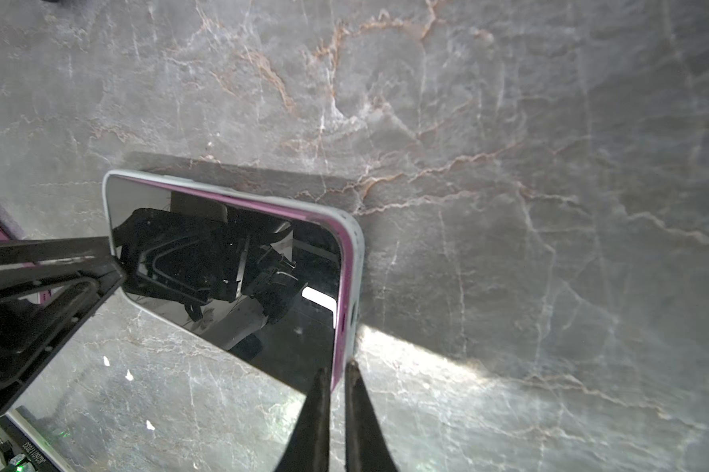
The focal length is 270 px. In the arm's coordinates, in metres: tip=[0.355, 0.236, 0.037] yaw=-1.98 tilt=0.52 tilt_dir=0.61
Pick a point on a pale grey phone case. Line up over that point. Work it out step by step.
Pale grey phone case: pixel (358, 266)
Going straight down, the gripper lands at: (353, 350)
Offset right in the image ~ 0.002 m
Offset up in the image ~ 0.035 m
Image right, in the arm's axes = (cos(yaw), sin(yaw)) = (cos(-1.98), sin(-1.98)) = (-0.398, -0.917)
Image up, in the arm's axes = (-sin(yaw), cos(yaw)) = (0.917, -0.398)
Move = offset right * image right + offset up * image up = 0.002 * (-0.398, -0.917) + 0.035 * (0.917, -0.398) = (0.031, -0.016) m
New position = tip + move = (0.355, 0.236) + (0.031, -0.016) = (0.386, 0.220) m
Distance to move = sqrt(0.031**2 + (-0.016)**2) = 0.035 m
Lined up to begin with (within 0.02 m)? 0.035 >= 0.02, so no
